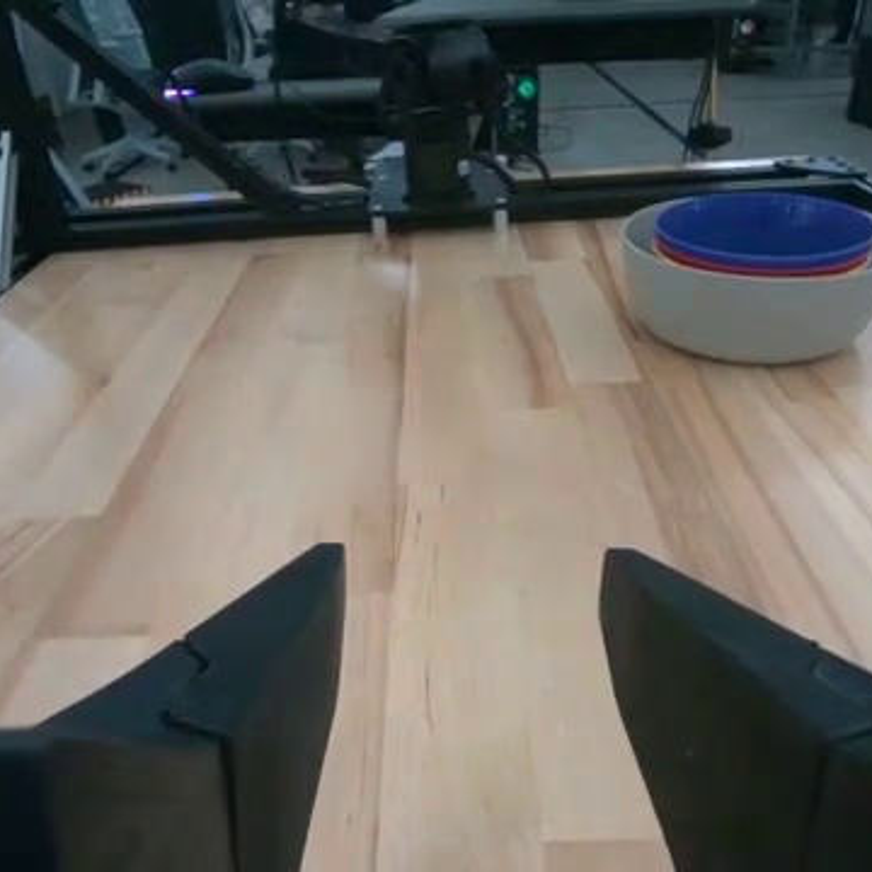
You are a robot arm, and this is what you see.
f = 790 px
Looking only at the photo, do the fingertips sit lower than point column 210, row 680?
No

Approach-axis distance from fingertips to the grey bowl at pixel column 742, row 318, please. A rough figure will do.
33 centimeters

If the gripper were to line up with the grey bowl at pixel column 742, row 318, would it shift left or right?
Right

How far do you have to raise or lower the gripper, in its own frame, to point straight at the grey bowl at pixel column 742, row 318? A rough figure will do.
3 centimeters down

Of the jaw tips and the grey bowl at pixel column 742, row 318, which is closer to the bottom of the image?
The jaw tips

